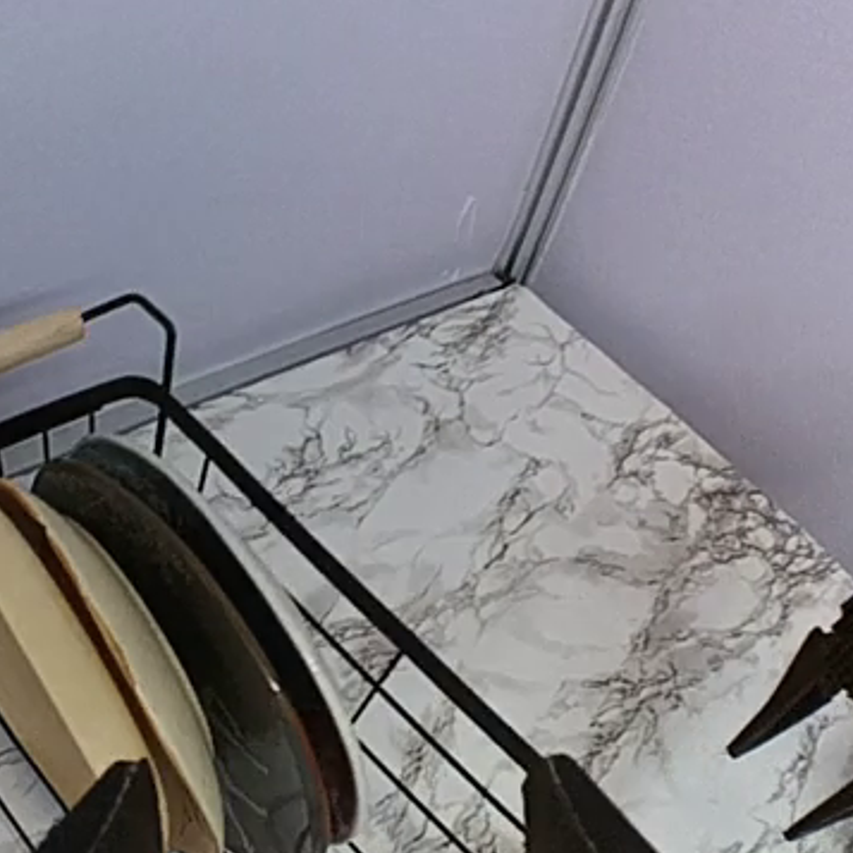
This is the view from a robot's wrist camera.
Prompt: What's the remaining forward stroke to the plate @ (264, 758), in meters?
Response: Estimated 0.128 m.

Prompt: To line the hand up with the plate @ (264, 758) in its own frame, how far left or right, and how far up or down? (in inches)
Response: Move the gripper 1.1 in left and 5.9 in down.

